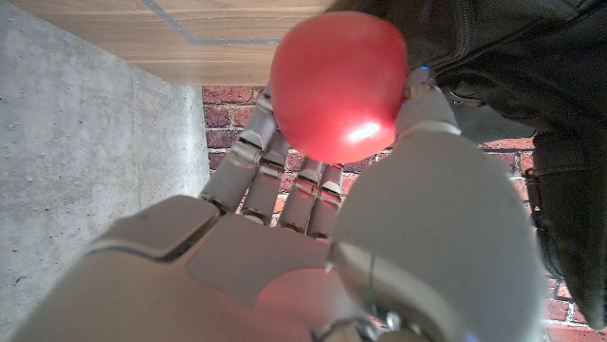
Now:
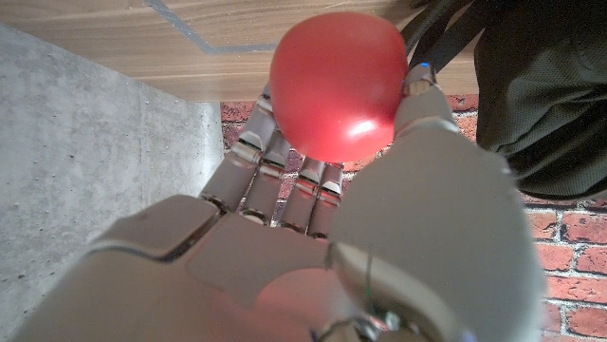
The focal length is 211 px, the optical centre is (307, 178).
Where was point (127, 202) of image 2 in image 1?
[123, 165]
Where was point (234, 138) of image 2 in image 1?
[215, 118]
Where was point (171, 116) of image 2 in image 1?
[158, 96]
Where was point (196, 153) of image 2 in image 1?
[180, 130]
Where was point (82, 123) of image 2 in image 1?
[87, 96]
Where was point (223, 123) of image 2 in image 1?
[204, 104]
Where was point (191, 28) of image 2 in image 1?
[180, 25]
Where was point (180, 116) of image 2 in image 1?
[166, 96]
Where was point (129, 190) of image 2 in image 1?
[124, 155]
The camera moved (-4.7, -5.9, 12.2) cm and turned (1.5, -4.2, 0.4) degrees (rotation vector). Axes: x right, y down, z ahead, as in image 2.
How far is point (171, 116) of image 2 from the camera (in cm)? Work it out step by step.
Same point in image 1: (158, 96)
Lens distortion: small, but non-square pixels can throw off triangulation
Estimated depth ≈ 53.4 cm
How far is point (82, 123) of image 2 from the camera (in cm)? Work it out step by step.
Same point in image 1: (87, 96)
Lens distortion: small, but non-square pixels can throw off triangulation
Estimated depth ≈ 35.0 cm
